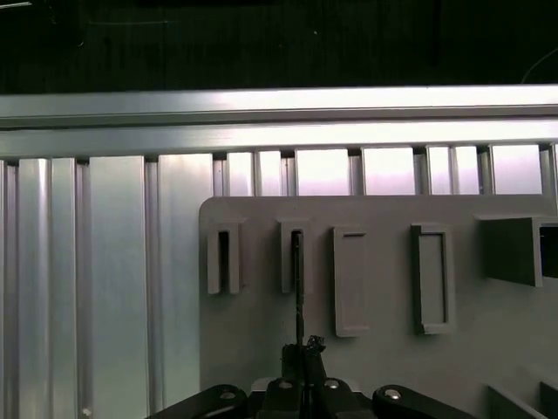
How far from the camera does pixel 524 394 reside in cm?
19.3

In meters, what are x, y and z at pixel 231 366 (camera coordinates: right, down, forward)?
(-0.025, 0.083, 0.188)

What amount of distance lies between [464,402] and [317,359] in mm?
114

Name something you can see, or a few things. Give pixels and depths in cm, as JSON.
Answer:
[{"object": "ram", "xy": [297, 289], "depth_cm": 17.2}]

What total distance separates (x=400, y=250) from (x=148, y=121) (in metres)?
0.161

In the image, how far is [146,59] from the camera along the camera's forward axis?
1012 millimetres

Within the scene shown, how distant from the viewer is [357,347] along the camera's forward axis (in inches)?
7.50

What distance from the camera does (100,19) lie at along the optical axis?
101.5cm

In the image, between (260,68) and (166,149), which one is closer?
(166,149)

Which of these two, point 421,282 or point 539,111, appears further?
point 539,111

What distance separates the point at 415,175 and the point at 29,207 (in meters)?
0.224

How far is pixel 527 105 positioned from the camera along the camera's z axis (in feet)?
0.682

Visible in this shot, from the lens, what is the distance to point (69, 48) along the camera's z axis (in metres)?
1.010

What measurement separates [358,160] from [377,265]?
6.2 cm

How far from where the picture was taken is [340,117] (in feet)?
0.670

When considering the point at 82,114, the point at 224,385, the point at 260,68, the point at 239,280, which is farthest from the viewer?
the point at 260,68

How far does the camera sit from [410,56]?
3.426 feet

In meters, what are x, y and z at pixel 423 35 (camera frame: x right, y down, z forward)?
(0.447, -0.549, 1.050)
